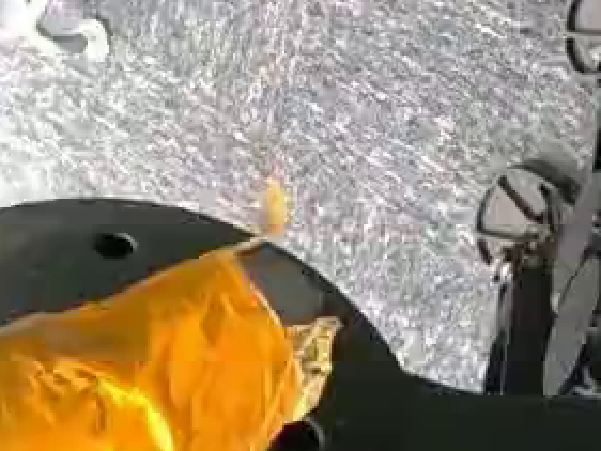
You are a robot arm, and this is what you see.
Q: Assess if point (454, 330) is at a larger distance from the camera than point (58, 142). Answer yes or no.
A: no
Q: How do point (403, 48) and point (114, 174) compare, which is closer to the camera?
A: point (403, 48)
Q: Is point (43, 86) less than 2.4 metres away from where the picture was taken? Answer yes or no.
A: yes
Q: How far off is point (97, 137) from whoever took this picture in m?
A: 1.02
